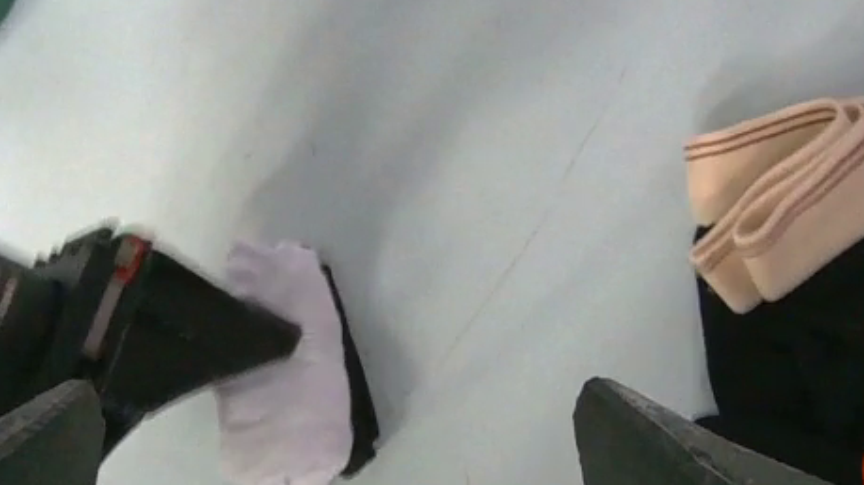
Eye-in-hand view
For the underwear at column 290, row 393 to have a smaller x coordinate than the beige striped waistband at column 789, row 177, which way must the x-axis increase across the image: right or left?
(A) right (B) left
A
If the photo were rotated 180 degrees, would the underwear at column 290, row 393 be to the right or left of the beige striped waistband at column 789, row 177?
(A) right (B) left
A
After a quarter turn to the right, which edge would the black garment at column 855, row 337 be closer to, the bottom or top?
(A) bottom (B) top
A
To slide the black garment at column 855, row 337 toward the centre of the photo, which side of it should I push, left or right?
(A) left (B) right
B
